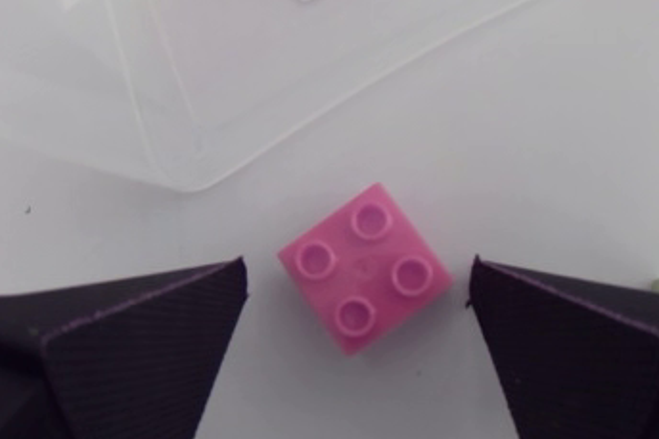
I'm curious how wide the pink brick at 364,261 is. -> 3.0 cm
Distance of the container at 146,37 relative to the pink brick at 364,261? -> 12.3 cm
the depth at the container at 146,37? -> 15.3 cm
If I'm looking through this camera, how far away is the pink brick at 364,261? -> 9.8 cm
